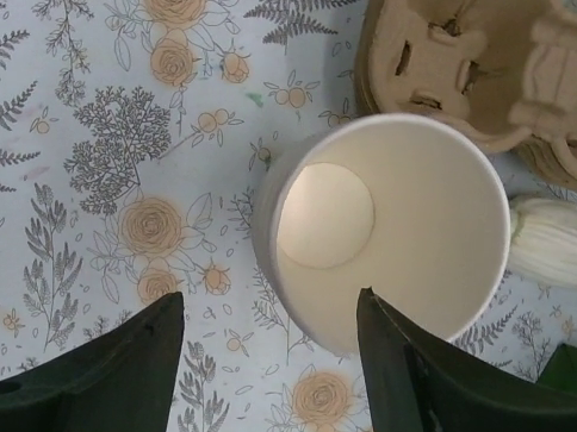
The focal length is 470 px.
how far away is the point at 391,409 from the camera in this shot It's roughly 10.5 cm from the lens.
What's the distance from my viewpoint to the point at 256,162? Its depth is about 31.4 cm.
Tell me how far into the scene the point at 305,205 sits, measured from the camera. That's 28.0 cm.
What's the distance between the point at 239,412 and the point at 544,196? Estimated: 25.6 cm.
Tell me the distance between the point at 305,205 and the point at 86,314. They're about 16.3 cm apart.
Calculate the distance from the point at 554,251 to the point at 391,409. ~25.1 cm
